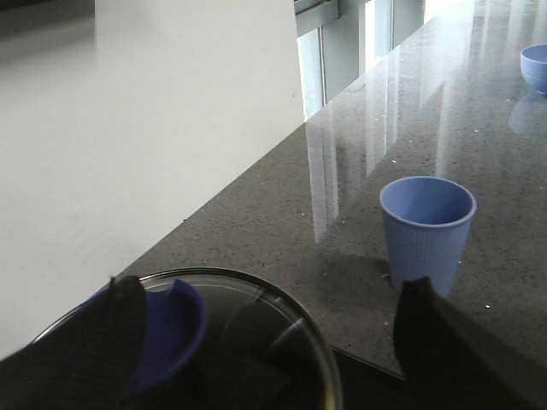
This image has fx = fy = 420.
Question: distance camera the surface at (59, 376)
Answer: In camera coordinates, the surface at (59, 376) has a depth of 3 in.

Question: Between the surface at (379, 285) and the surface at (2, 142), which is at greater depth?
Answer: Of the surface at (379, 285) and the surface at (2, 142), the more remote from the camera is the surface at (379, 285).

Question: Please estimate how far the surface at (283, 224) lies from the surface at (59, 376).
Answer: A string stretched from the surface at (283, 224) to the surface at (59, 376) would measure 19 in.

Question: I want to know how far the surface at (391, 219) is from the camera.
Answer: The distance between the camera and the surface at (391, 219) comes out to 15 in.

Question: depth from camera for the surface at (173, 169)
Answer: The surface at (173, 169) lies at roughly 22 in from the camera.

Question: Depth of the surface at (283, 224) from the viewer?
Answer: From where the picture was taken, the surface at (283, 224) is about 22 in away.

